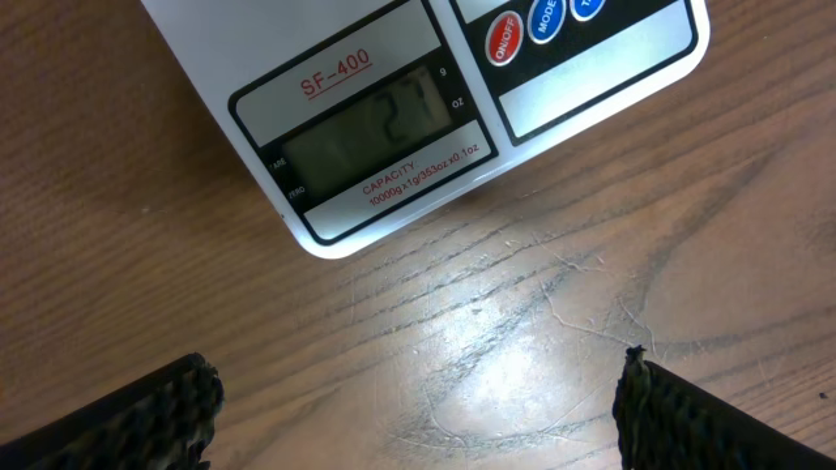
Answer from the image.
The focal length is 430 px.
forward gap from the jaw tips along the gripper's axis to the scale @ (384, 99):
7 cm
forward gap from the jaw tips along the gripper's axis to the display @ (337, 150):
6 cm
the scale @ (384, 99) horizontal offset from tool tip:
left by 1 cm
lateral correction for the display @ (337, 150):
left
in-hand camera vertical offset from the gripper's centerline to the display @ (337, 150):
up by 4 cm
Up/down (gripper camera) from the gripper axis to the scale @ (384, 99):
up
